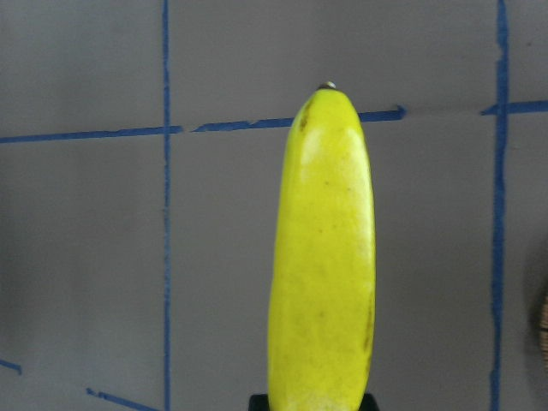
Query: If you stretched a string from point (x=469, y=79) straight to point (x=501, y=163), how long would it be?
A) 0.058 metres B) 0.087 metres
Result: B
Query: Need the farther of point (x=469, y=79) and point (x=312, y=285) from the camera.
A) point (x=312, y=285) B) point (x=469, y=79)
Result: B
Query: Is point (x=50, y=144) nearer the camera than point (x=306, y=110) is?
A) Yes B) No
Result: B
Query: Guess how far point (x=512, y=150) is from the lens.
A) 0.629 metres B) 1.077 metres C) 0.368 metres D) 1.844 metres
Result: C
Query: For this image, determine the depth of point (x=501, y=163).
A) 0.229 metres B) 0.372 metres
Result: B
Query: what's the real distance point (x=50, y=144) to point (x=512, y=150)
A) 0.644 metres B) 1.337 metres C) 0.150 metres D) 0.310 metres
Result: A
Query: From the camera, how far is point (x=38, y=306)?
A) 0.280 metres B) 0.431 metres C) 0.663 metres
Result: C
